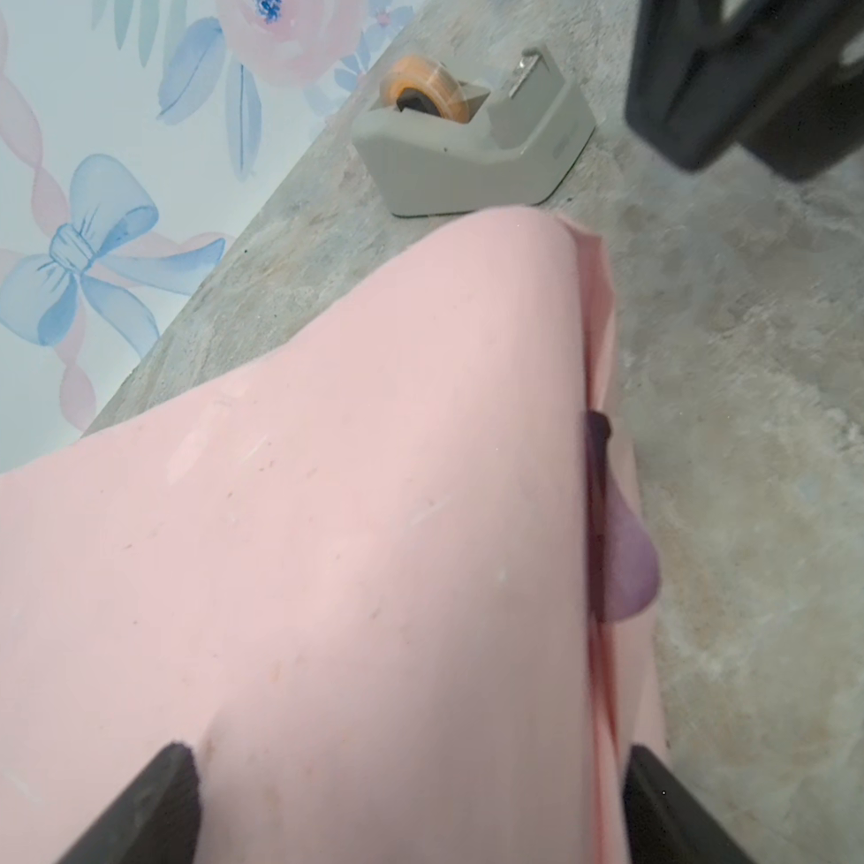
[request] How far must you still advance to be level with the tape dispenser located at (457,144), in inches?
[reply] 9.5 in.
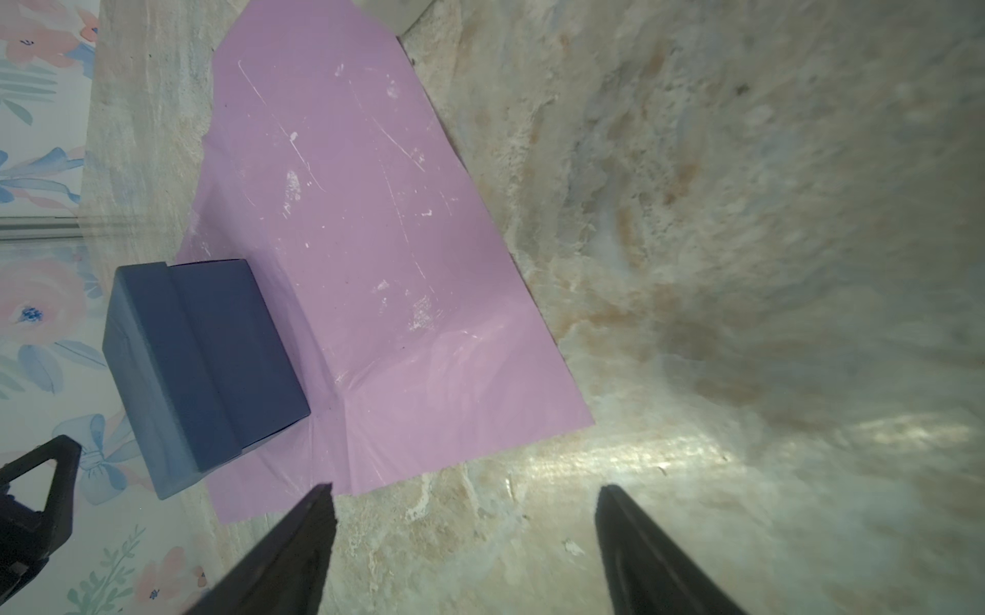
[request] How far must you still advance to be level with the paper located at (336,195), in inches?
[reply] 5.6 in.
